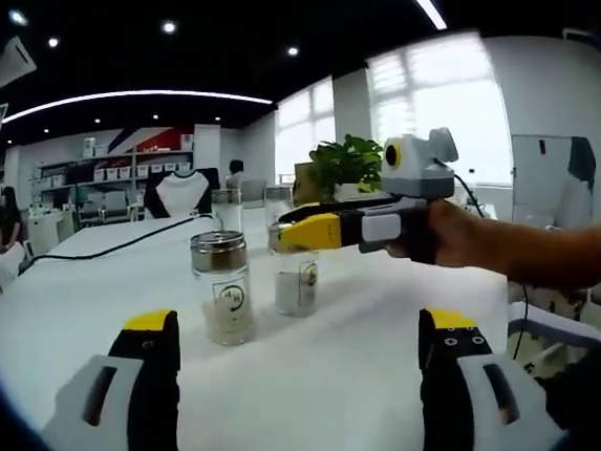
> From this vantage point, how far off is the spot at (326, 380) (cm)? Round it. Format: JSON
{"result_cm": 13}
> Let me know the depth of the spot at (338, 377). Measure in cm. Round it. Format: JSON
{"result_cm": 13}
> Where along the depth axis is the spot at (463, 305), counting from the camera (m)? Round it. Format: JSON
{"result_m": 0.19}
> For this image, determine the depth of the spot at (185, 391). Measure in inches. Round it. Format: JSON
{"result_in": 4}
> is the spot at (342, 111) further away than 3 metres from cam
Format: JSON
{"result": false}
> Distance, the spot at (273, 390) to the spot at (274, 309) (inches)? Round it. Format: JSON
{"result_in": 6}
